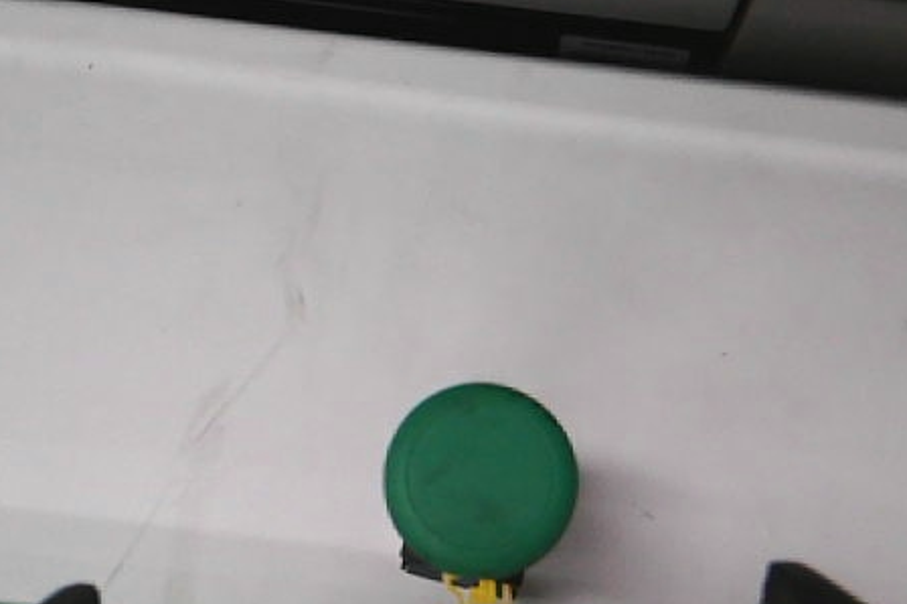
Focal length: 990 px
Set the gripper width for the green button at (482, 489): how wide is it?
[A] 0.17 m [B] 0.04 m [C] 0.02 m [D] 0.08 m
B
